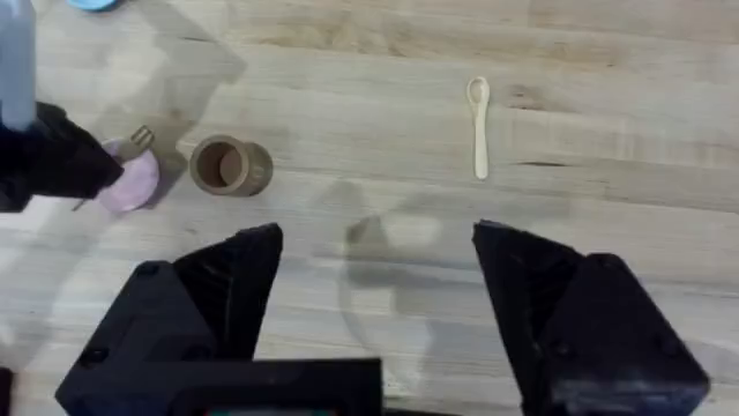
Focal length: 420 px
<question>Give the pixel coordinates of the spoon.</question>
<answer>479,125</answer>
